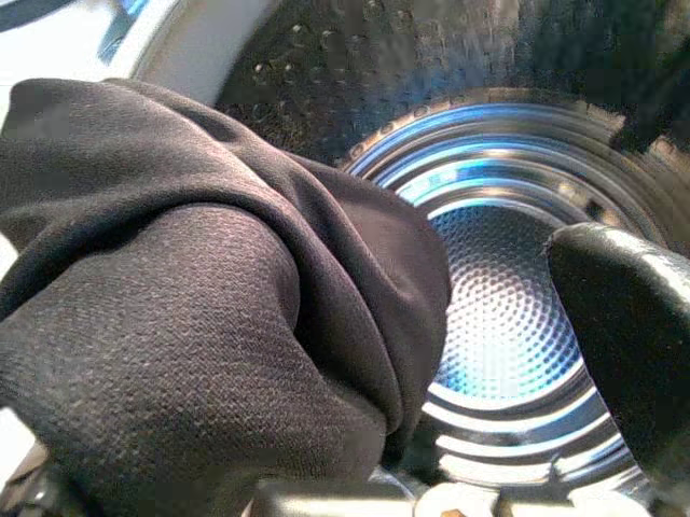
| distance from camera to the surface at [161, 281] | 0.058 m |
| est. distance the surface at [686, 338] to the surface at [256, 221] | 0.065 m |
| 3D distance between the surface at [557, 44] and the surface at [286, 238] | 0.555 m |
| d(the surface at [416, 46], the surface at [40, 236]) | 0.522 m |
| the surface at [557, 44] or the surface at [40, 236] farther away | The surface at [557, 44] |
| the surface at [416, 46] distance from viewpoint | 0.510 m |
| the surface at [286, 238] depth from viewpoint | 0.073 m |
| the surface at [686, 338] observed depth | 0.060 m |
